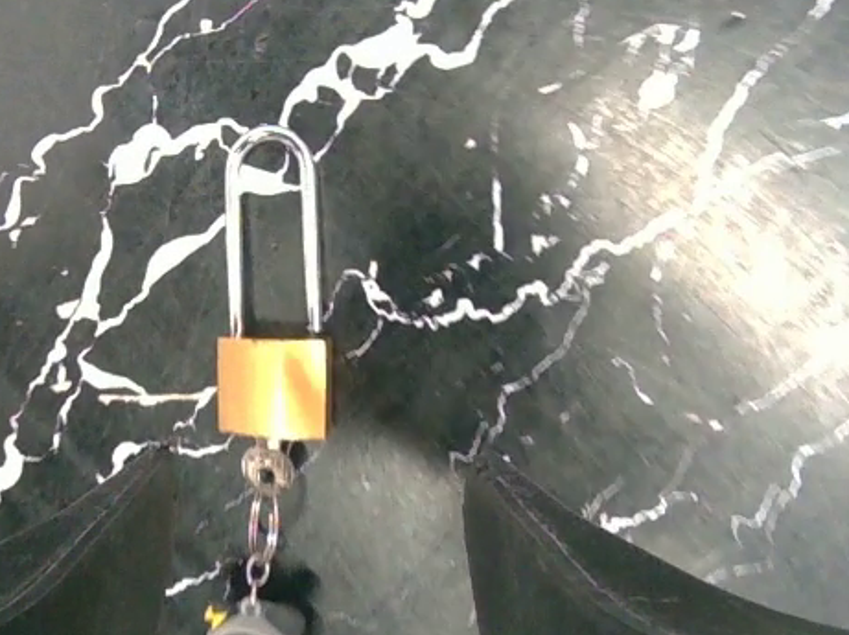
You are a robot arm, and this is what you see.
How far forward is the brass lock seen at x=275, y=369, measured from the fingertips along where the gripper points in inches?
2 inches
